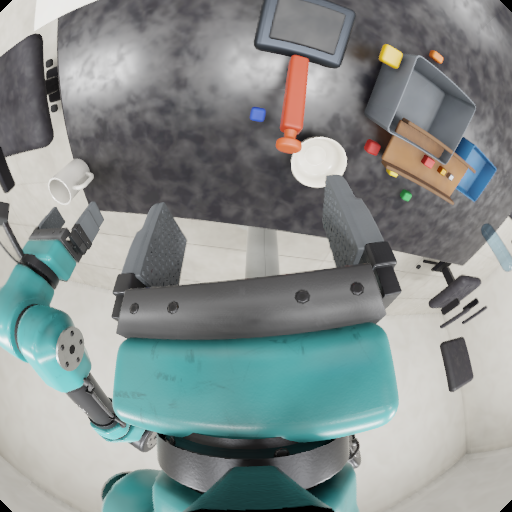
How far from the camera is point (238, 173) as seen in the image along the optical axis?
43.5 centimetres

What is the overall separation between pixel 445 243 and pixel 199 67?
3.003 feet

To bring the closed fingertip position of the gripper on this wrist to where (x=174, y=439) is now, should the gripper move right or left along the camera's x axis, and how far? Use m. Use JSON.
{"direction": "left", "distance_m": 0.018}

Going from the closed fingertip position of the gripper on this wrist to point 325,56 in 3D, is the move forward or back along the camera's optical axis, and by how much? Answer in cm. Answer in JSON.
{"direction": "forward", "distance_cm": 7.8}

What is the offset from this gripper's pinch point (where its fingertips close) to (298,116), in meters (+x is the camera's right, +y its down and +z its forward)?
(0.057, -0.142, 0.090)

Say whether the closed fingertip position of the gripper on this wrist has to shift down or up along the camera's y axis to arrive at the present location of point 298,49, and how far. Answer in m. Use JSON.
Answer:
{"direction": "up", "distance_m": 0.273}

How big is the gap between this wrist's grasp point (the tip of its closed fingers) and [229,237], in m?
1.596

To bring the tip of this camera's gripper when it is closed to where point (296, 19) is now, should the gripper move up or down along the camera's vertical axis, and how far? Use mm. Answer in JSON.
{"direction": "up", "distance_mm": 299}

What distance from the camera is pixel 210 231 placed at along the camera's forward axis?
1655mm

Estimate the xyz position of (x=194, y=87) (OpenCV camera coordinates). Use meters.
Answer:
(-0.110, -0.301, 0.286)

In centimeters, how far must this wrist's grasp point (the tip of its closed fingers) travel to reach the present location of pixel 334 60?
30.5

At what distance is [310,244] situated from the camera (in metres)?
1.755

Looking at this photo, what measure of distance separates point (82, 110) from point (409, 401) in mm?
4162

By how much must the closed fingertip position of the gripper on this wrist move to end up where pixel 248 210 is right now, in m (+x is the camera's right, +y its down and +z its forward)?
(-0.013, -0.083, 0.387)

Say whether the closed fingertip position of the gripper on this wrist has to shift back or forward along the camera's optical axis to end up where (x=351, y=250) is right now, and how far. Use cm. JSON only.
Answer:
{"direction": "back", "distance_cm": 4.4}

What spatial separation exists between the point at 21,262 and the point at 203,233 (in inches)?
60.31

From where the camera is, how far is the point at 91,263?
80.27 inches

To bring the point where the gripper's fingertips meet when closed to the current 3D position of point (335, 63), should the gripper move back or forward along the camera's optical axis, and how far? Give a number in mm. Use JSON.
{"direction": "forward", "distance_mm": 85}

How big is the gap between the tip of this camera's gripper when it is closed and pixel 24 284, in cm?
27.5

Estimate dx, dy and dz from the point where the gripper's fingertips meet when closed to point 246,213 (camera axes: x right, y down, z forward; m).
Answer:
(-0.018, -0.077, 0.395)
